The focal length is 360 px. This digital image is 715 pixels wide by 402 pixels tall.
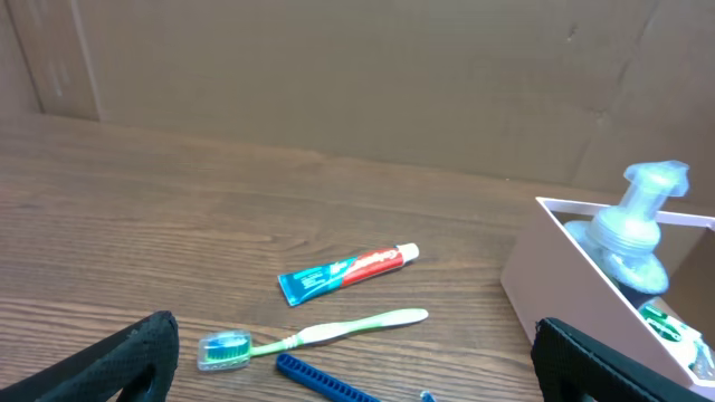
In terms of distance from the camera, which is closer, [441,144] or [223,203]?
[223,203]

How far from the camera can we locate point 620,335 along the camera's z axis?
0.228 meters

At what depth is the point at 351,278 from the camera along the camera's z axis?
34.4 centimetres

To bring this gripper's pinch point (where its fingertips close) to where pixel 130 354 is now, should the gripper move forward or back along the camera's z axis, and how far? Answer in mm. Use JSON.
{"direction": "back", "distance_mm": 20}

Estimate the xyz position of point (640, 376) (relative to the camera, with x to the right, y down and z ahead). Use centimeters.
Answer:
(5.0, 3.1, 6.4)

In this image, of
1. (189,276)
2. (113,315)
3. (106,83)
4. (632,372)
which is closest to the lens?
(632,372)

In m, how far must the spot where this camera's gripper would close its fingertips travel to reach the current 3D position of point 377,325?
0.221

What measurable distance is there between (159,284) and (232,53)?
36.7cm

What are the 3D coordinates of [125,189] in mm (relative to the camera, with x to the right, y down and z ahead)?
(-286, -16, 440)

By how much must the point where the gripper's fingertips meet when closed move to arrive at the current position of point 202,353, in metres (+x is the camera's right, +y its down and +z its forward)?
(-0.107, 0.071, 0.153)

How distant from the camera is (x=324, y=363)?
0.897 ft

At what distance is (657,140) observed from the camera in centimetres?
59.0

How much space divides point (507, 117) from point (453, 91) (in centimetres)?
10.2

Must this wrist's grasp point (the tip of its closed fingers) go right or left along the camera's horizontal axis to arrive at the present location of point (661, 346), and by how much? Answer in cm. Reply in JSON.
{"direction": "right", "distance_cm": 17.0}

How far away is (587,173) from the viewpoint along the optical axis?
0.623 metres

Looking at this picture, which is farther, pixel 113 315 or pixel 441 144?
pixel 441 144

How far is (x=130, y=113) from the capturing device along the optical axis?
58.7cm

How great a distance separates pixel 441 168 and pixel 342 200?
0.221 m

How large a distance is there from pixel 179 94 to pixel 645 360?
63.5cm

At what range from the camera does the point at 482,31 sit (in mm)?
516

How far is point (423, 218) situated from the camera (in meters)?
0.476

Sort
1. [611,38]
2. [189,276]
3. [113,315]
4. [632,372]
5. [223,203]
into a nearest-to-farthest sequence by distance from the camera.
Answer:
[632,372] < [113,315] < [189,276] < [223,203] < [611,38]

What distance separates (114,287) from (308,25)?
41.1 cm

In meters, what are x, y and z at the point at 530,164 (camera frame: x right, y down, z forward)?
(0.291, -0.064, 0.617)

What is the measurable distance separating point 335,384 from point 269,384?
0.047m

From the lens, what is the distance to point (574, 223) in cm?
30.4

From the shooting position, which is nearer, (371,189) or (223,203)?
(223,203)
